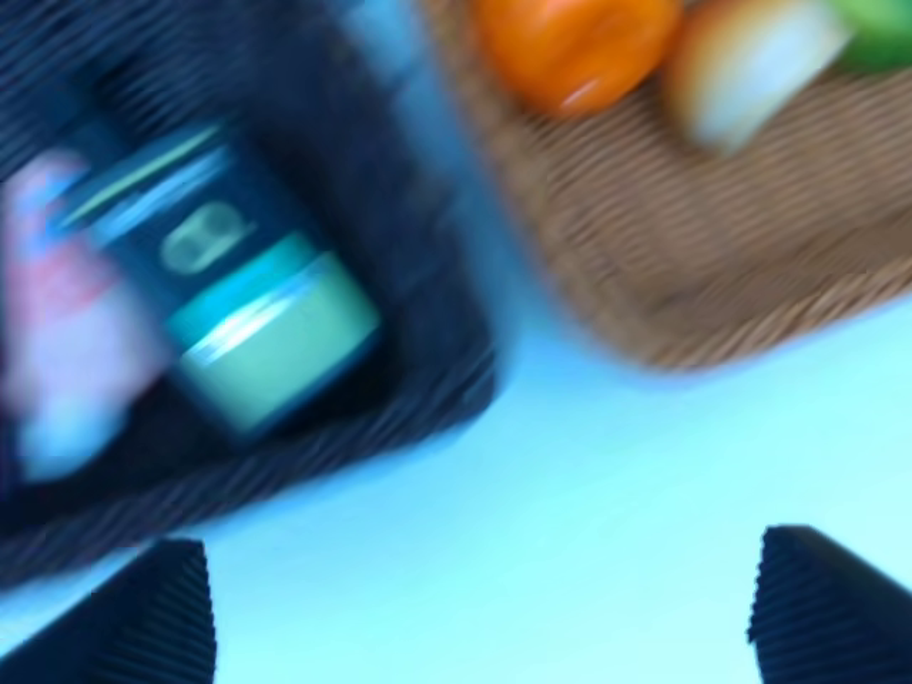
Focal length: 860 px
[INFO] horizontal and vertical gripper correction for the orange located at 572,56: right by 37 millimeters and up by 50 millimeters
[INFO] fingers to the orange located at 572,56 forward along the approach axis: 226 millimeters
